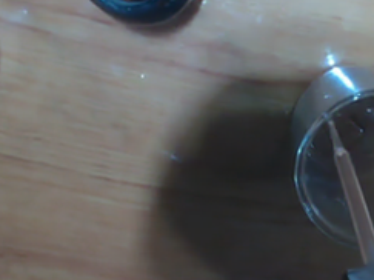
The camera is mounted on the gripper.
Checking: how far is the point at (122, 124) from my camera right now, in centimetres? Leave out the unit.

42.7

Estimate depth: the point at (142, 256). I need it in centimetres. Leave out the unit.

44.7

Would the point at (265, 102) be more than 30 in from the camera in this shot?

No

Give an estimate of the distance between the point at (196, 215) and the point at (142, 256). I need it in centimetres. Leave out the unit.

4.3

